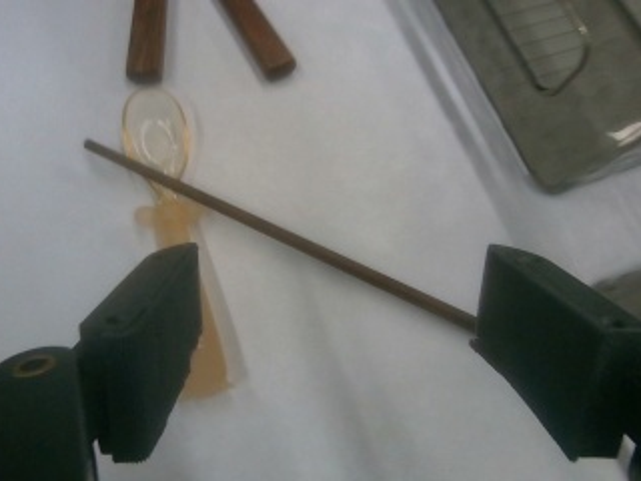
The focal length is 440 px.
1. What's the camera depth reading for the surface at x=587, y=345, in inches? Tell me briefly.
The depth is 2.7 in.
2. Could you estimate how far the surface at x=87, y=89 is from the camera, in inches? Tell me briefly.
7.8 in from the camera.
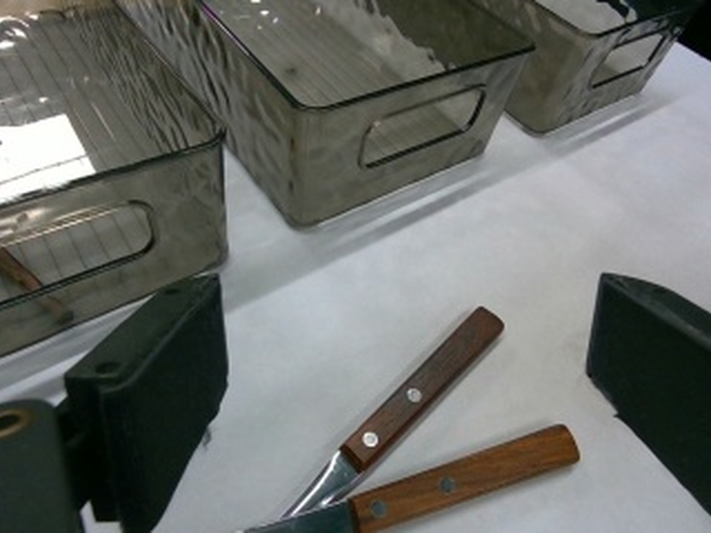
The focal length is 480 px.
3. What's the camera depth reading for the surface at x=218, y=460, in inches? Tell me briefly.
The depth is 7.2 in.
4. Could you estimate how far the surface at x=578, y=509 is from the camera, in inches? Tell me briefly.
7.5 in from the camera.
